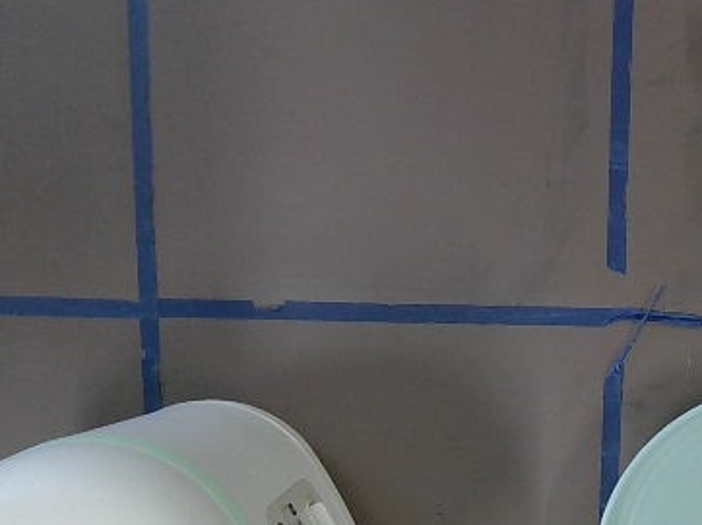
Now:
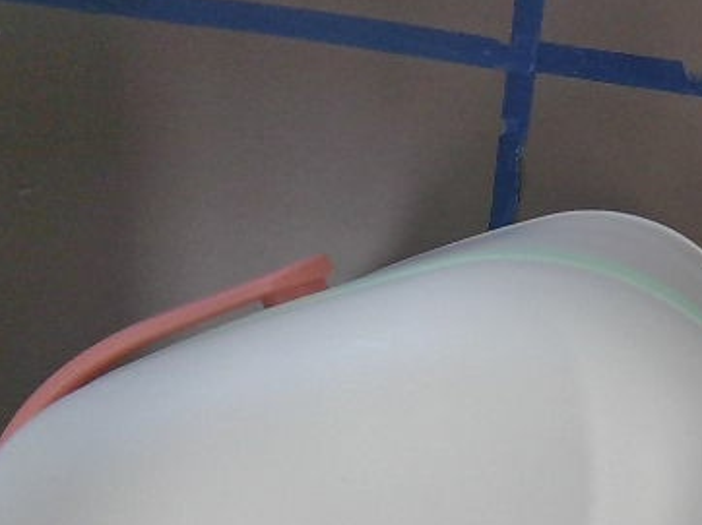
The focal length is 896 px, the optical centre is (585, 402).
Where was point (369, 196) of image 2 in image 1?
[57, 410]
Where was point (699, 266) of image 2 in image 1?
[263, 426]
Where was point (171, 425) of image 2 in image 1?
out of view
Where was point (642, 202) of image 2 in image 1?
[243, 389]
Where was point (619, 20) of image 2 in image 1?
[207, 280]
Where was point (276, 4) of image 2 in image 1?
out of view
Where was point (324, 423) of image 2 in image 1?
out of view
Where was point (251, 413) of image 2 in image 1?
out of view
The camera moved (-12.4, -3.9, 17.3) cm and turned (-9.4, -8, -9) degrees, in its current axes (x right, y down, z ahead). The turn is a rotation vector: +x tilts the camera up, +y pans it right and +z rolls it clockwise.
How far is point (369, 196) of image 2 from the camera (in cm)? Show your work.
In image 1: (57, 410)
Lens distortion: small
Corrected for the turn = (57, 410) rotated by (9.4, 8, 9) degrees = (222, 197)
Shift in x = 222 - 369 = -147 px
Pixels from centre = 222 - 585 = -363 px
Depth = (focal length × move right - pixels from centre × move ahead) / shift = (896 × (-12.4) - (-363) × 17.3) / (-147) = (-11110.4 - (-6279.9)) / (-147) = -4830.5 / (-147) = 32.9 cm
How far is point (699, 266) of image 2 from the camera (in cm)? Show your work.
In image 1: (263, 426)
Lens distortion: small
Corrected for the turn = (263, 426) rotated by (9.4, 8, 9) degrees = (406, 241)
Shift in x = 406 - 699 = -293 px
Pixels from centre = 406 - 585 = -179 px
Depth = (focal length × move right - pixels from centre × move ahead) / shift = (896 × (-12.4) - (-179) × 17.3) / (-293) = (-11110.4 - (-3096.7)) / (-293) = -8013.7 / (-293) = 27.4 cm
